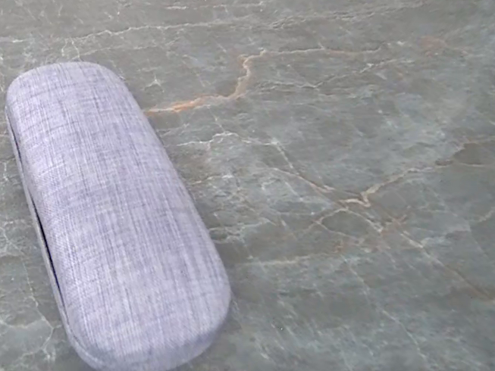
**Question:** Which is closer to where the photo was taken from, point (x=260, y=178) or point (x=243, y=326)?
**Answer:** point (x=243, y=326)

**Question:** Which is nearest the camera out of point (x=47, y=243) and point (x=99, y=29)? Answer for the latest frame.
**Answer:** point (x=47, y=243)

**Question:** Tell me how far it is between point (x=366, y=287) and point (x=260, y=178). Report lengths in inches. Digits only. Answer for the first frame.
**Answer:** 2.7

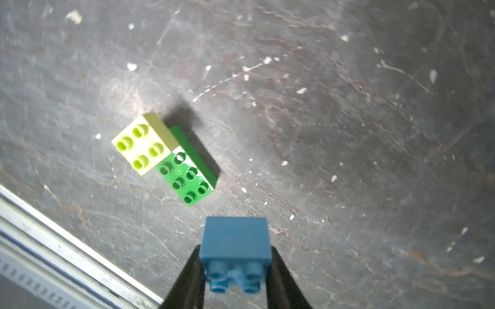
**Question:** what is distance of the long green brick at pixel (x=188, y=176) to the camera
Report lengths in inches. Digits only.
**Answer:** 6.0

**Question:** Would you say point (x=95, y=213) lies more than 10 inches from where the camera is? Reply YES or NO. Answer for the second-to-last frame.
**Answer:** NO

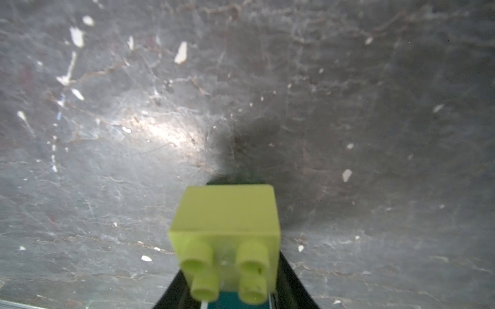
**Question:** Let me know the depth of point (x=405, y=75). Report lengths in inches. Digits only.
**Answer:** 2.4

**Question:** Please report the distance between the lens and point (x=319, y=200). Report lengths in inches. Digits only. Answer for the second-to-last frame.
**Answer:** 7.0

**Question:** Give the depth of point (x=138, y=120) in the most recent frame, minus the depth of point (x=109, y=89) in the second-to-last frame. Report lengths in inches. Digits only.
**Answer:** -3.0

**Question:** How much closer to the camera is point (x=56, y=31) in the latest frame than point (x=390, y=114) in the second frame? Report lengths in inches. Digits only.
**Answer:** 3.5

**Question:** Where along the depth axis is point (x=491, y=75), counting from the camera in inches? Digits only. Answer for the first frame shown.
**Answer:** 15.2

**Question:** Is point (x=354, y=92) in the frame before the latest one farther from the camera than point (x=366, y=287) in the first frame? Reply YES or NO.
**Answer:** NO

